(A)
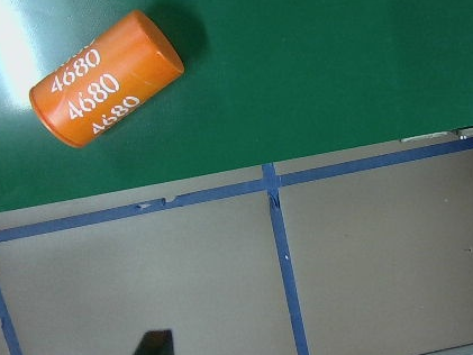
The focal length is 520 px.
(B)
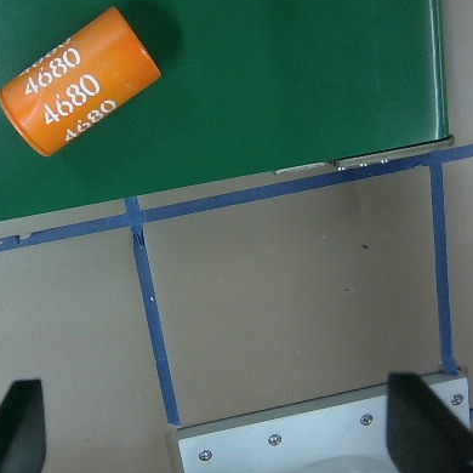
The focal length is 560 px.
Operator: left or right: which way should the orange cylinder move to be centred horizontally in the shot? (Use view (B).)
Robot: right
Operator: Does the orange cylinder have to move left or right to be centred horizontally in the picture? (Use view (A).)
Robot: right
